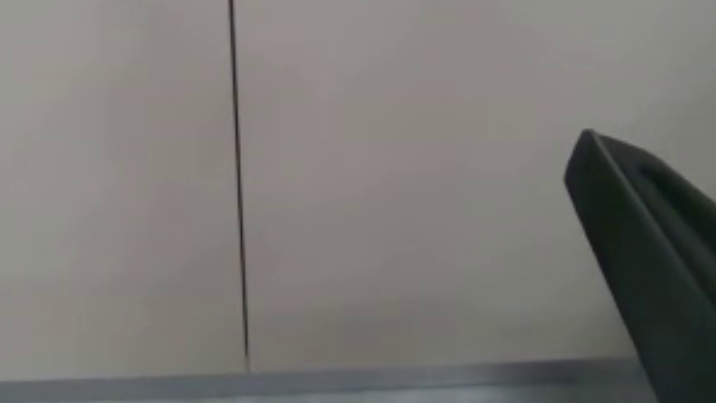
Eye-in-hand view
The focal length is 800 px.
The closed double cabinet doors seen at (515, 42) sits 536 mm from the camera.
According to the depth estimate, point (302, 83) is 532 mm from the camera.
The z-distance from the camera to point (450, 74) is 544 mm.
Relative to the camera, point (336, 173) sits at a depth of 590 mm.
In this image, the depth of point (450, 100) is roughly 560 mm.
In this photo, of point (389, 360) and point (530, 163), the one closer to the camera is point (530, 163).
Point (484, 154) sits 598 mm from the camera.
